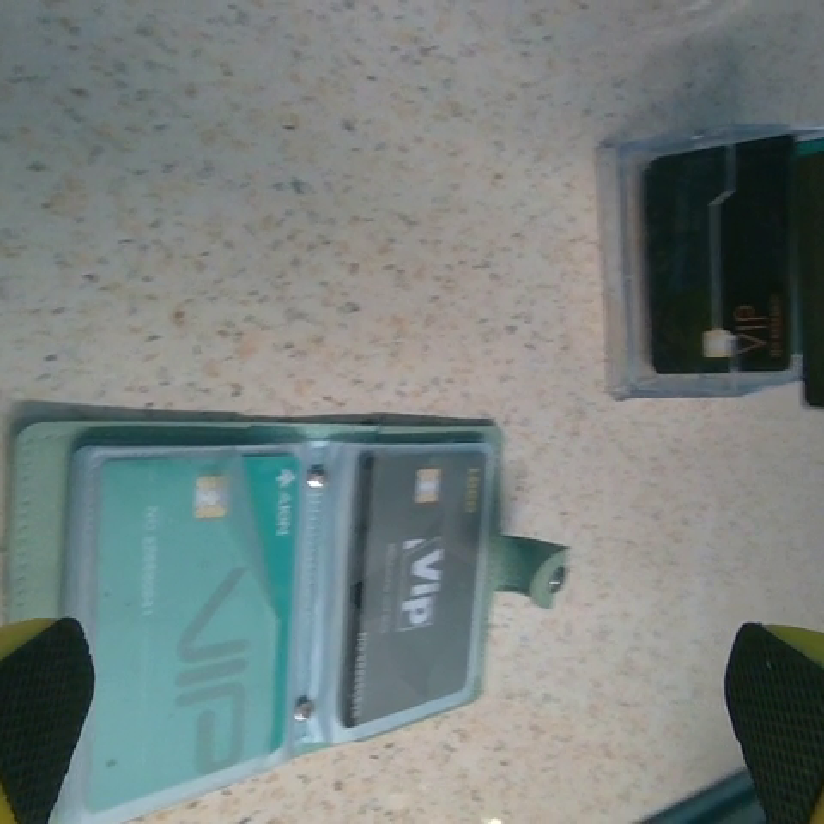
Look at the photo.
Prompt: A cursor meant for the teal card at [175, 601] was placed on the dark VIP card at [405, 594] by mistake. Which direction, as seen in this photo, corrects it: left or right?
Response: left

Prompt: A hand reaching in from which edge of the photo is less likely to knock the card holder at [42, 515], right or left?
Response: right

Prompt: Which direction, right or left, would the dark VIP card at [405, 594] need to go to end up on the other side of the teal card at [175, 601] as seen by the camera?
Response: left

